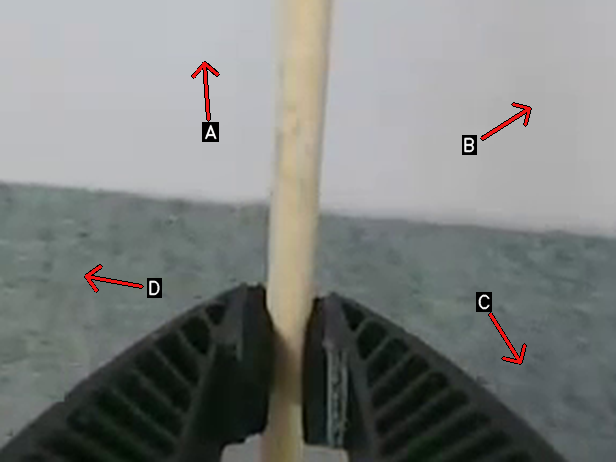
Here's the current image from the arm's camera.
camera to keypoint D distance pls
45.2 centimeters

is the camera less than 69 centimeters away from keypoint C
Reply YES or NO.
YES

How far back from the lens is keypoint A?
43.9 centimeters

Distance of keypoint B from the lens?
45.3 centimeters

